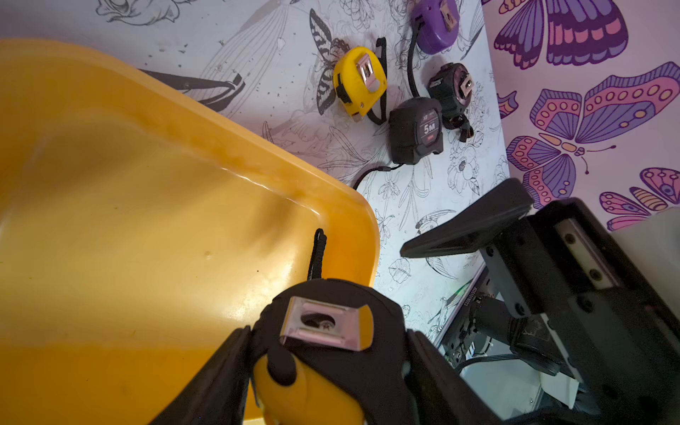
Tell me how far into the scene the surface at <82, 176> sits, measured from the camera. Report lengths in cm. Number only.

14.5

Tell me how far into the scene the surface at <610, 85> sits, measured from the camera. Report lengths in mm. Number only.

382

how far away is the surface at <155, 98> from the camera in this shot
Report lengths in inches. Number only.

4.7

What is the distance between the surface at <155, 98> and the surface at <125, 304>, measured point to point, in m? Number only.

0.129

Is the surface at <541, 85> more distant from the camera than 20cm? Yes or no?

Yes.

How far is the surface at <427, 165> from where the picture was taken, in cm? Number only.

34.0

